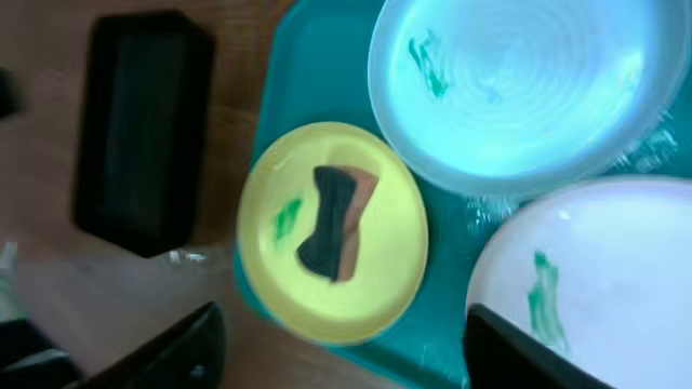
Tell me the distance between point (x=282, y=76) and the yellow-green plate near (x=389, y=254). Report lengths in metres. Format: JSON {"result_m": 0.201}
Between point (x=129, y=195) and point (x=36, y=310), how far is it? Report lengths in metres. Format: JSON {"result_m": 0.329}
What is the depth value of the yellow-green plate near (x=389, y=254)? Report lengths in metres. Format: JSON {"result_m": 0.292}
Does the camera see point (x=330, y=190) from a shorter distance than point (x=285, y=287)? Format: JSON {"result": true}
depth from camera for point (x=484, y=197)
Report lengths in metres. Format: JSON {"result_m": 0.260}
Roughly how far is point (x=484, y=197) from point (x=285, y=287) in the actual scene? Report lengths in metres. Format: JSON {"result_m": 0.201}
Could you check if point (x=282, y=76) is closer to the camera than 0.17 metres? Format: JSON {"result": false}
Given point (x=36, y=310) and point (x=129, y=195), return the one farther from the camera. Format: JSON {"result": "point (x=36, y=310)"}
